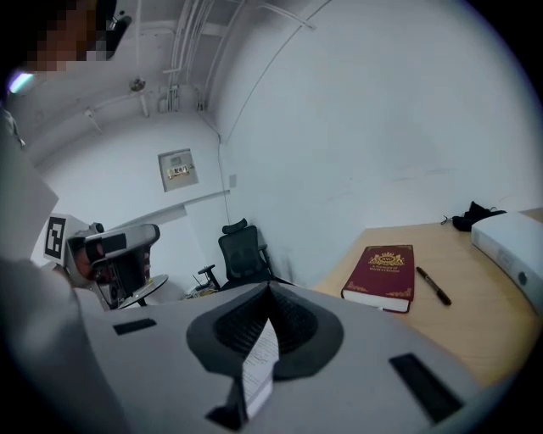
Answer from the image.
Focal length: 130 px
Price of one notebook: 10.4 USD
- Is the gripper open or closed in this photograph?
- The gripper appears to be closed or nearly closed.
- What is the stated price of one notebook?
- 10.4 USD
- Along the viewing direction, how far away is the surface at (215, 210), in cm? A rough figure will do.
- ~165 centimeters
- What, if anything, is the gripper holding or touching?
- Apparently a white sheet with printed lines.
- What's the camera depth reading for the red book at (383, 274), in cm? A rough figure will do.
- ~23 centimeters
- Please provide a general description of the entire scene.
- The photograph shows a white-walled room with exposed pipes near the ceiling, viewed past a grey gripper in the foreground. On the right, a light wooden table holds a dark red book with gold decoration, a black pen, a white binder-like object and a crumpled black item. A black office chair and other equipment stand in the background.
- The red book at (383, 274) from the surface at (299, 117), distance, in cm? A rough figure will do.
- ~91 centimeters
